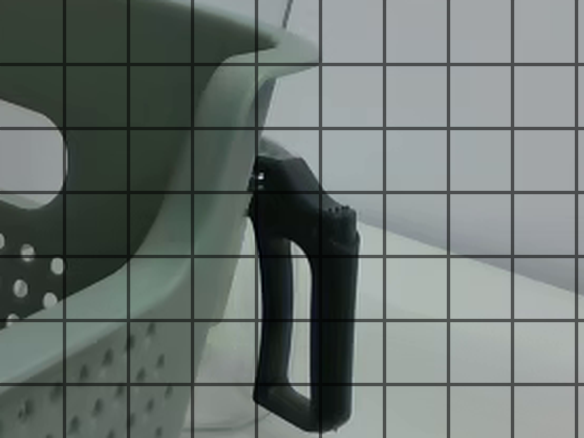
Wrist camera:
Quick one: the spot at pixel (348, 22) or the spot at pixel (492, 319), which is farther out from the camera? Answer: The spot at pixel (348, 22)
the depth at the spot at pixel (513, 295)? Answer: 82.4 cm
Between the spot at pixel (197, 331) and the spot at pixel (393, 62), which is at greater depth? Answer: The spot at pixel (393, 62)
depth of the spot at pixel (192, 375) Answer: 28.9 cm
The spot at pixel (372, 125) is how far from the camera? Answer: 91.0 cm
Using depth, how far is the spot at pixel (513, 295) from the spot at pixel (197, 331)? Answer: 56.8 cm
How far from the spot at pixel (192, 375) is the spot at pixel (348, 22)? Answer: 63.5 cm
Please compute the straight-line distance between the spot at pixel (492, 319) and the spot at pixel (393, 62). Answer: 21.3 cm
